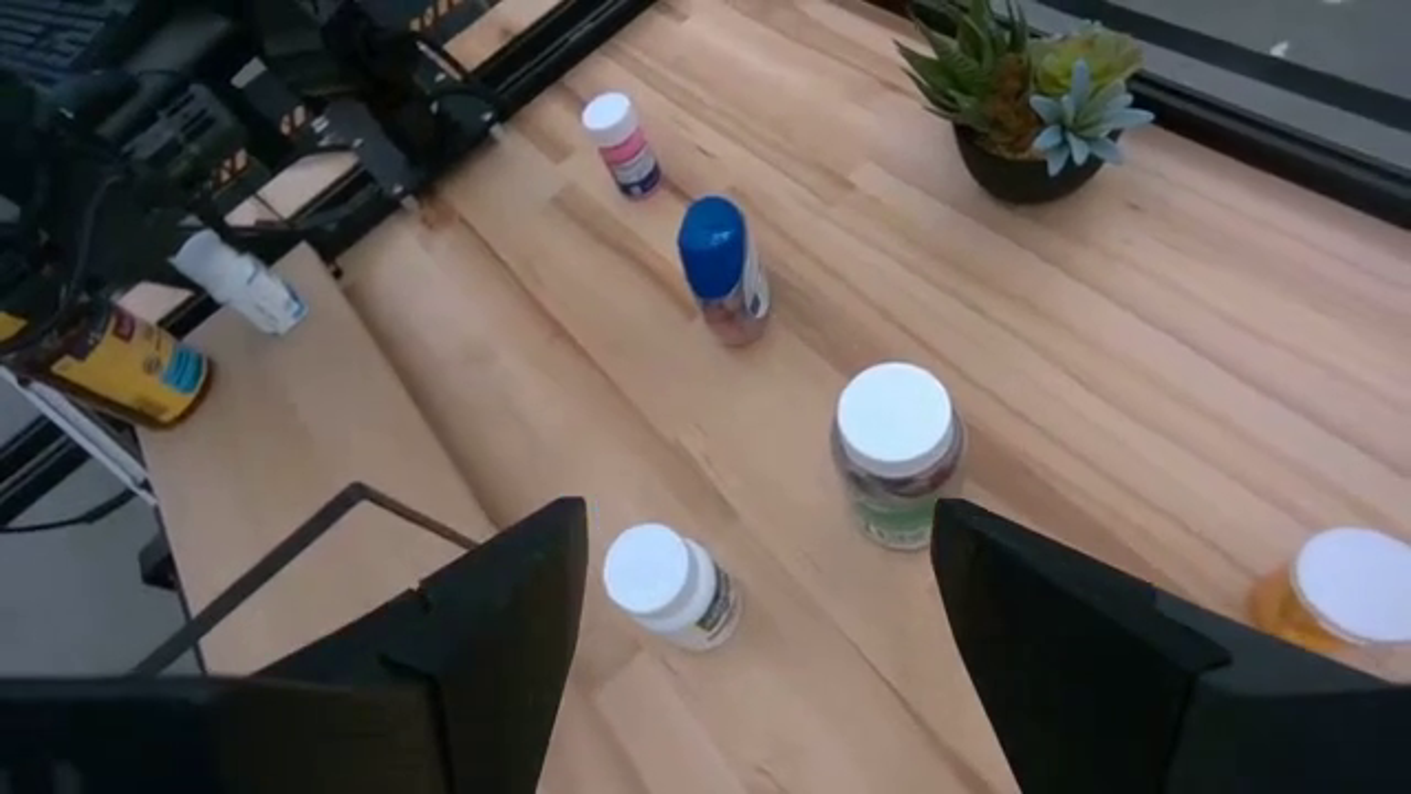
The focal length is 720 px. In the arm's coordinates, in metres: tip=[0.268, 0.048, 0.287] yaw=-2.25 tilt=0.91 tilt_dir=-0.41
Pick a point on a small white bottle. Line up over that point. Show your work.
Small white bottle: at (664, 576)
Going straight down, the gripper lands at: (911, 717)
Error right in the image ≈ -0.099 m
Error up in the image ≈ 0.055 m
Image right, in the arm's axes = (cos(yaw), sin(yaw)) = (cos(-2.25), sin(-2.25)) = (-0.628, -0.778)
Image up, in the arm's axes = (-sin(yaw), cos(yaw)) = (0.778, -0.628)
Move = error right · image right + error up · image up = -0.099 · (-0.628, -0.778) + 0.055 · (0.778, -0.628) = (0.105, 0.042) m
Target = tip + move = (0.268, 0.048) + (0.105, 0.042) = (0.373, 0.090) m
Distance to move = √(0.105² + 0.042²) = 0.113 m
Lined up already (within 0.02 m)? 0.113 ≥ 0.02, so no
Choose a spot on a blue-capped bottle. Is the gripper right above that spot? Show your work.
Blue-capped bottle: at (728, 283)
Going straight down, the gripper lands at: (911, 717)
Error right in the image ≈ -0.072 m
Error up in the image ≈ 0.239 m
Image right, in the arm's axes = (cos(yaw), sin(yaw)) = (cos(-2.25), sin(-2.25)) = (-0.628, -0.778)
Image up, in the arm's axes = (-sin(yaw), cos(yaw)) = (0.778, -0.628)
Move = error right · image right + error up · image up = -0.072 · (-0.628, -0.778) + 0.239 · (0.778, -0.628) = (0.231, -0.094) m
Target = tip + move = (0.268, 0.048) + (0.231, -0.094) = (0.499, -0.046) m
Distance to move = √(0.231² + (-0.094)²) = 0.249 m
Lined up (within 0.02 m)? 0.249 ≥ 0.02, so no
